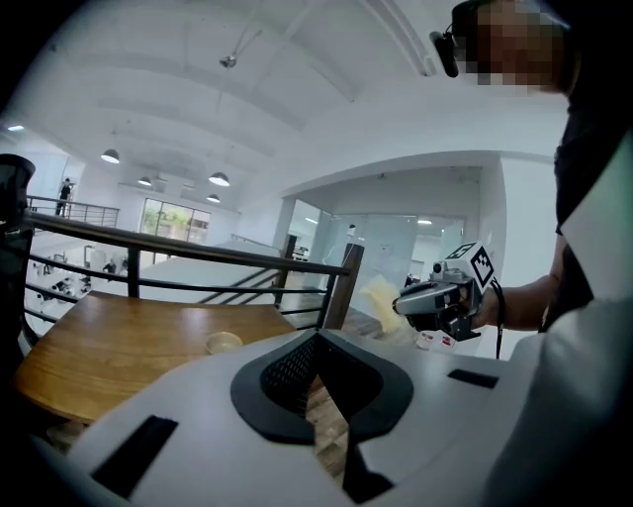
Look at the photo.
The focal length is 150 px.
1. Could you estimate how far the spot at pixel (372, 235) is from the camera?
356.8 cm
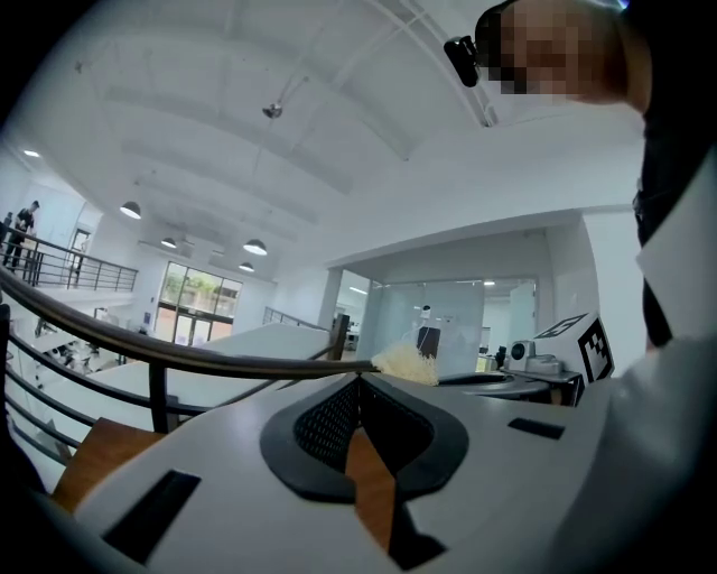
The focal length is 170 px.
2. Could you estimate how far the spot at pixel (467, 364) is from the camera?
258.9 cm
